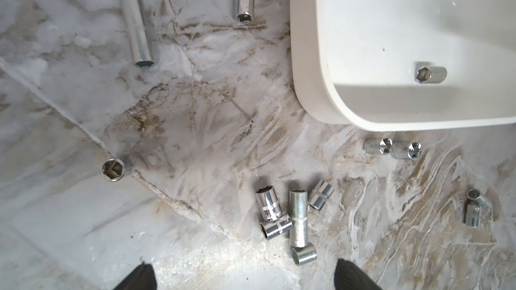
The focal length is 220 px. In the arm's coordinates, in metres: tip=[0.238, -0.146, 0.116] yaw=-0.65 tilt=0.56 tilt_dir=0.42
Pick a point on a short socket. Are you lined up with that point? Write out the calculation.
Short socket: at (323, 189)
Where the gripper would land: (211, 210)
Gap right in the picture ≈ 0.104 m
Gap up in the picture ≈ 0.014 m
Picture right, in the arm's axes = (cos(yaw), sin(yaw)) = (cos(-0.65), sin(-0.65)) = (0.796, -0.605)
Picture up, in the arm's axes = (-sin(yaw), cos(yaw)) = (0.605, 0.796)
Move = gap right × picture right + gap up × picture up = 0.104 × (0.796, -0.605) + 0.014 × (0.605, 0.796) = (0.091, -0.052) m
Goal = tip + move = (0.238, -0.146) + (0.091, -0.052) = (0.329, -0.198) m
Length of the move = √(0.091² + (-0.052)²) = 0.105 m
Lined up (within 0.02 m)? 0.105 ≥ 0.02, so no
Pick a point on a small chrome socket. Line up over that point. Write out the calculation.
Small chrome socket: at (377, 146)
Where the gripper would land: (211, 210)
Gap right in the picture ≈ 0.165 m
Gap up in the picture ≈ 0.052 m
Picture right, in the arm's axes = (cos(yaw), sin(yaw)) = (cos(-0.65), sin(-0.65)) = (0.796, -0.605)
Picture up, in the arm's axes = (-sin(yaw), cos(yaw)) = (0.605, 0.796)
Move = gap right × picture right + gap up × picture up = 0.165 × (0.796, -0.605) + 0.052 × (0.605, 0.796) = (0.163, -0.058) m
Goal = tip + move = (0.238, -0.146) + (0.163, -0.058) = (0.401, -0.204) m
Length of the move = √(0.163² + (-0.058)²) = 0.173 m
Lined up before the move (within 0.02 m)? 0.173 ≥ 0.02, so no
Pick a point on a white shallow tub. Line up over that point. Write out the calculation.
White shallow tub: at (394, 5)
Where the gripper would land: (211, 210)
Gap right in the picture ≈ 0.198 m
Gap up in the picture ≈ 0.196 m
Picture right, in the arm's axes = (cos(yaw), sin(yaw)) = (cos(-0.65), sin(-0.65)) = (0.796, -0.605)
Picture up, in the arm's axes = (-sin(yaw), cos(yaw)) = (0.605, 0.796)
Move = gap right × picture right + gap up × picture up = 0.198 × (0.796, -0.605) + 0.196 × (0.605, 0.796) = (0.276, 0.036) m
Goal = tip + move = (0.238, -0.146) + (0.276, 0.036) = (0.514, -0.110) m
Length of the move = √(0.276² + 0.036²) = 0.278 m
Lined up before the move (within 0.02 m)? 0.278 ≥ 0.02, so no
